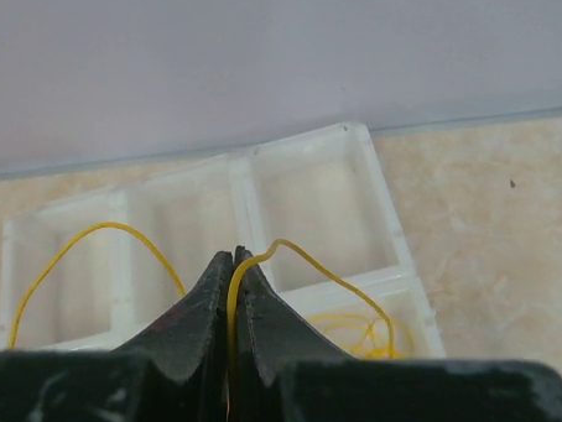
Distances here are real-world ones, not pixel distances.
The segment joining point [119, 171] and point [82, 213] has a length of 7.7 cm.
The scene depth at point [412, 95] is 48.9 cm.
The estimated depth of point [82, 213] from the camera is 50.6 cm.
The 3D distance between point [11, 90] and point [412, 95] comes to 39.5 cm.
Measured point to point, point [317, 311] and point [38, 130] are 36.1 cm apart.
Comparing point [119, 171] and point [317, 311], the more distant object is point [119, 171].
The depth of point [38, 130] is 51.2 cm.
